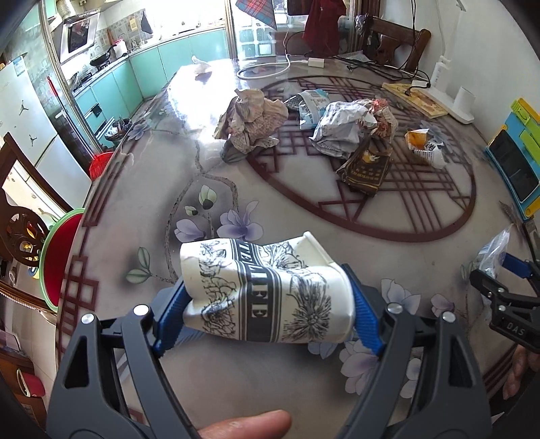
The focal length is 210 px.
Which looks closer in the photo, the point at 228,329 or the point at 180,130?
the point at 228,329

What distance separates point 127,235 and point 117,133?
169.0cm

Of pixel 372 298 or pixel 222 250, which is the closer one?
pixel 372 298

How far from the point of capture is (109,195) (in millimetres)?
231

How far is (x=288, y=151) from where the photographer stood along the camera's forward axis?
25.2 centimetres

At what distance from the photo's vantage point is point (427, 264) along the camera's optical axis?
0.160m

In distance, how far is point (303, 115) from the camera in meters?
0.273

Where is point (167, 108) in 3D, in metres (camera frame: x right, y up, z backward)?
(-0.211, 0.214, -0.355)

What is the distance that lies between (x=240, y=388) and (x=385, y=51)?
1.136 meters

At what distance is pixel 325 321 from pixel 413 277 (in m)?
0.134

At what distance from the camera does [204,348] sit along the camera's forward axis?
5.30 inches

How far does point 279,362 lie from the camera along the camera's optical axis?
12.8cm

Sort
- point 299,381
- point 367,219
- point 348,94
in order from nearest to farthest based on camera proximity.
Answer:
point 299,381 → point 367,219 → point 348,94

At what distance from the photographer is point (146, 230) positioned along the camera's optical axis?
0.197 m

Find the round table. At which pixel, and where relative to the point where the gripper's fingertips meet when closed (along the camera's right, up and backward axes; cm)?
[303,388], offset (2.7, -10.0, 1.7)

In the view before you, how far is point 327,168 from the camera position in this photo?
0.763ft

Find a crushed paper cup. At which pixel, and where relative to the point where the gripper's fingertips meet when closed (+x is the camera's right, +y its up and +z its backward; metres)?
(263, 290), offset (-0.002, 0.002, 0.049)

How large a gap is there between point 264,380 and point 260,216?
0.147 m

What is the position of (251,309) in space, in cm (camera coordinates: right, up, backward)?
(-0.7, -4.1, -8.0)
